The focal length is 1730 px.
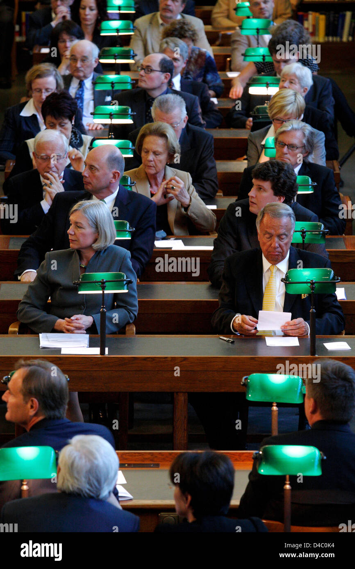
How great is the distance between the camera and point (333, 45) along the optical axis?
20.6m

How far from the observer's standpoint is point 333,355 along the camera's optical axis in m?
6.87

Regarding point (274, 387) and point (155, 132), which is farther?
point (155, 132)

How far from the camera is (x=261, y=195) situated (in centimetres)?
837

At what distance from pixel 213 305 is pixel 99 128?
510 cm

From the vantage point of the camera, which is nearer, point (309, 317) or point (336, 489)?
point (336, 489)

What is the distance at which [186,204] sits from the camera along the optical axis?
9.91 meters

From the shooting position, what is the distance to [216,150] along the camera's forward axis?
13.7 m

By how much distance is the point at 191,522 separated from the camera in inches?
171

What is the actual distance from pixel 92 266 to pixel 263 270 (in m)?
0.77

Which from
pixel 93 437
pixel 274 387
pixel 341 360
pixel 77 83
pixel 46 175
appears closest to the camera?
pixel 93 437

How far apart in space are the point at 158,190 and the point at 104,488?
5.60m

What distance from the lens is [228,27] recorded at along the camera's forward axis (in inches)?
730

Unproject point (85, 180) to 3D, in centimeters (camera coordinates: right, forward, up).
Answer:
(-48, 902, 55)

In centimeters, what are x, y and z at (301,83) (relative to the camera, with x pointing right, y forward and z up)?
(86, 1202, 140)

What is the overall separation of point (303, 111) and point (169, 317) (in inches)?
138

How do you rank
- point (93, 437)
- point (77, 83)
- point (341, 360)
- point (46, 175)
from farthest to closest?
point (77, 83)
point (46, 175)
point (341, 360)
point (93, 437)

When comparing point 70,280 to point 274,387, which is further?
point 70,280

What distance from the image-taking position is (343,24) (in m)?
20.5

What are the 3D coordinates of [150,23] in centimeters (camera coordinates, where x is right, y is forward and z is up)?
(-24, 1550, 234)

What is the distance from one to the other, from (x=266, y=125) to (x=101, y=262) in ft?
17.1

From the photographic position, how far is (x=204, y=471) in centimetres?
433

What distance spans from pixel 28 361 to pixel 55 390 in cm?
29
